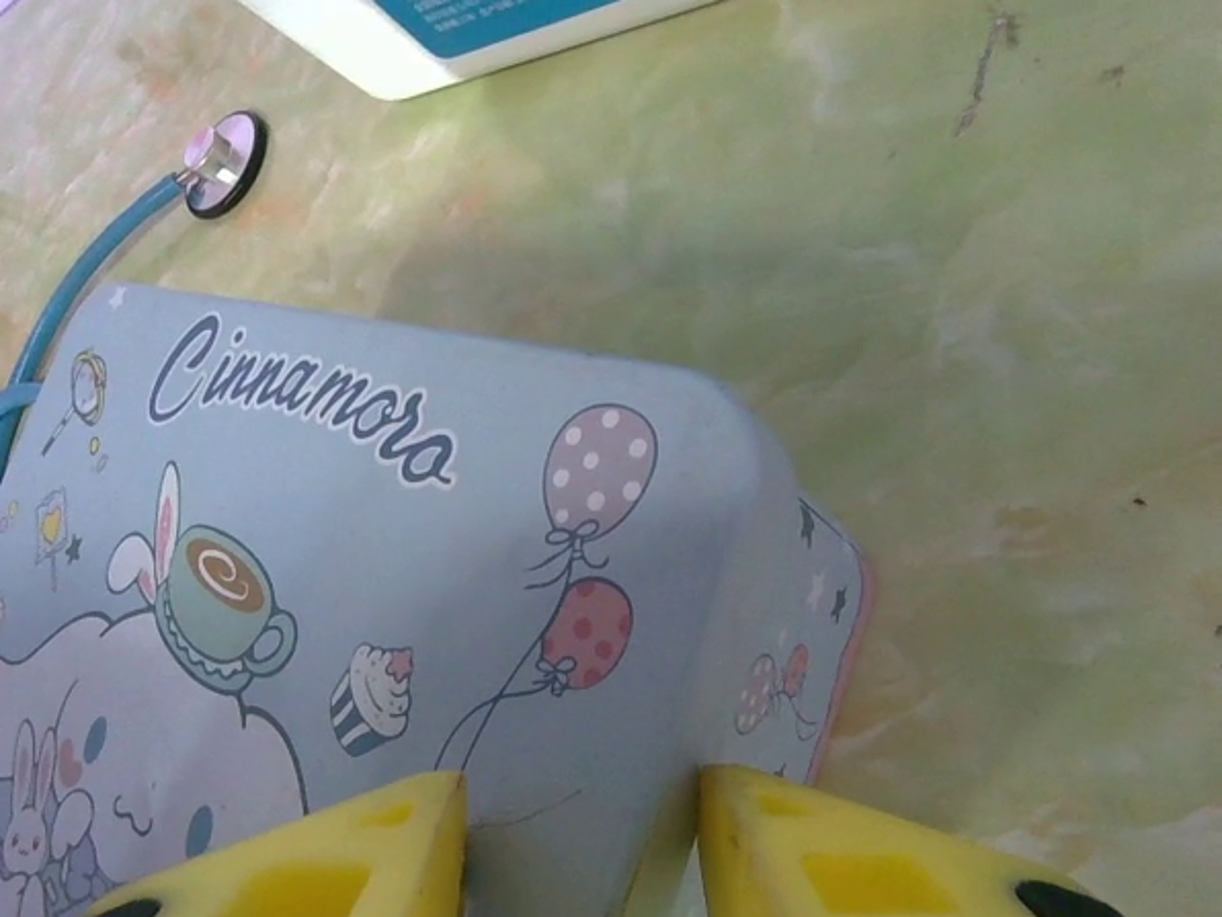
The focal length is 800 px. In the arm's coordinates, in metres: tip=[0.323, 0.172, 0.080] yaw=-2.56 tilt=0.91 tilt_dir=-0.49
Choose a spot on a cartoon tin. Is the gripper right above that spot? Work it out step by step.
Cartoon tin: pixel (382, 575)
Where the gripper would land: (586, 806)
Gap right in the picture ≈ -0.028 m
Gap up in the picture ≈ 0.030 m
Picture right, in the arm's axes = (cos(yaw), sin(yaw)) = (cos(-2.56), sin(-2.56)) = (-0.836, -0.549)
Picture up, in the arm's axes = (-sin(yaw), cos(yaw)) = (0.549, -0.836)
Move = gap right × picture right + gap up × picture up = -0.028 × (-0.836, -0.549) + 0.030 × (0.549, -0.836) = (0.040, -0.010) m
New position = tip + move = (0.323, 0.172) + (0.040, -0.010) = (0.363, 0.162) m
Distance to move = √(0.040² + (-0.010)²) = 0.041 m
Lined up (within 0.02 m)? 0.041 ≥ 0.02, so no
